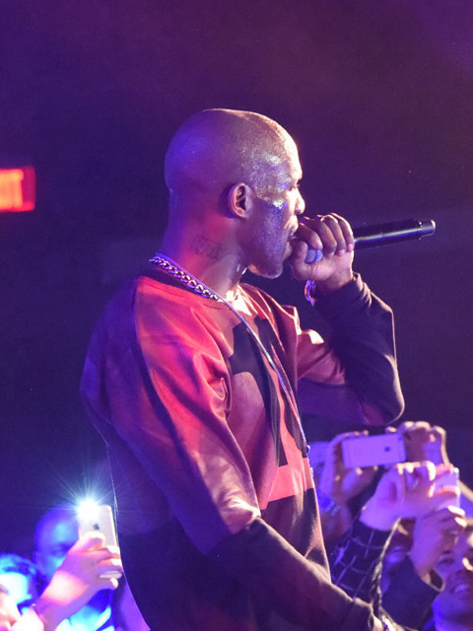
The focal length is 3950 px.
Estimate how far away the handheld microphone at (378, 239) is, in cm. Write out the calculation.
Edges: (306, 252), (435, 223)
Real span across the view: about 19.6 cm
Apparent span = sqrt((435 - 306)^2 + (252 - 223)^2) = 132 px
Depth = focal length * real span / apparent span = 3950 * 19.6 / 132 = 586.5 cm
